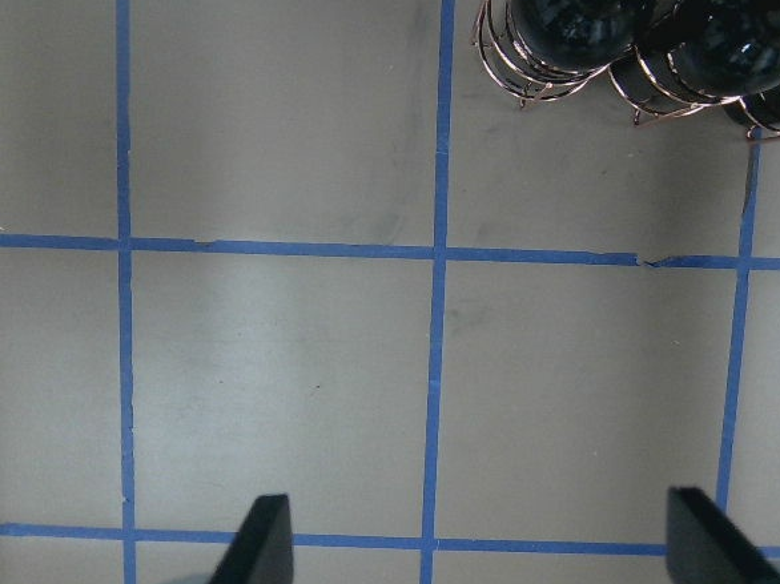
L/R of the near-black wine bottle at (578, 9) w.r.t. gripper - Right.
TCP to the near-black wine bottle at (578, 9) along tool axis - 14 cm.
